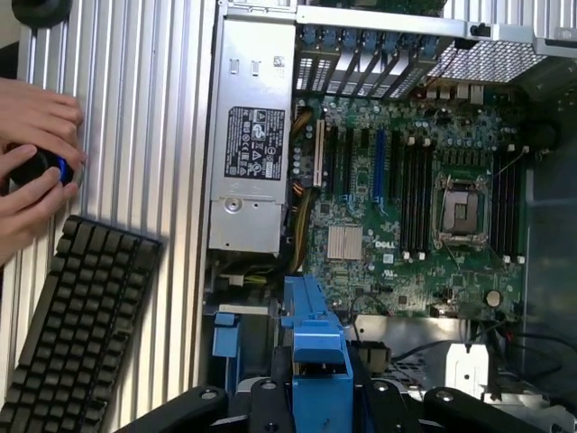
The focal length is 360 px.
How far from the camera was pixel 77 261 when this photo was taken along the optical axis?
0.439 meters

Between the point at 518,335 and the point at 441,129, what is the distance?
28.6 centimetres

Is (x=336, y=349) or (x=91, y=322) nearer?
(x=336, y=349)

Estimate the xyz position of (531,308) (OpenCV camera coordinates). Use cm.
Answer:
(31.9, 11.4, 46.0)

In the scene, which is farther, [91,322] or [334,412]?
[91,322]

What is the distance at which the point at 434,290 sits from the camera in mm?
471

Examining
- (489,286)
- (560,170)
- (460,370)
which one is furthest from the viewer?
(489,286)

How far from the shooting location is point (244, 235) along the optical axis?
318mm

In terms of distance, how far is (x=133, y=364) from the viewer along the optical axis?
470 mm

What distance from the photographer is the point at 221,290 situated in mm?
345

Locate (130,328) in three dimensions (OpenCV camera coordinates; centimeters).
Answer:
(-20.1, 13.8, 44.9)

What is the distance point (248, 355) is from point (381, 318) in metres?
0.182

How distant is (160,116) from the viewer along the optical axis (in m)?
0.481

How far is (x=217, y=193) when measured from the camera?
315 millimetres

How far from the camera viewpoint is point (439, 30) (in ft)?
1.066

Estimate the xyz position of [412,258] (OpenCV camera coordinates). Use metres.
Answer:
(0.164, 0.050, 0.467)

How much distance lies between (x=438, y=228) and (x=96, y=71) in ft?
1.674

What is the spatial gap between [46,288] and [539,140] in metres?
0.657

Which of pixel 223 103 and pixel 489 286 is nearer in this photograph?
pixel 223 103

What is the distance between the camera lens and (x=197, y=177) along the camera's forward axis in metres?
0.483

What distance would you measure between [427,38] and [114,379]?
0.525 meters

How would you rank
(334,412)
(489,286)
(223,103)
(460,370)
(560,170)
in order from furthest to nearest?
(489,286) → (560,170) → (460,370) → (223,103) → (334,412)

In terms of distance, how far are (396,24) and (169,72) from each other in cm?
30.8
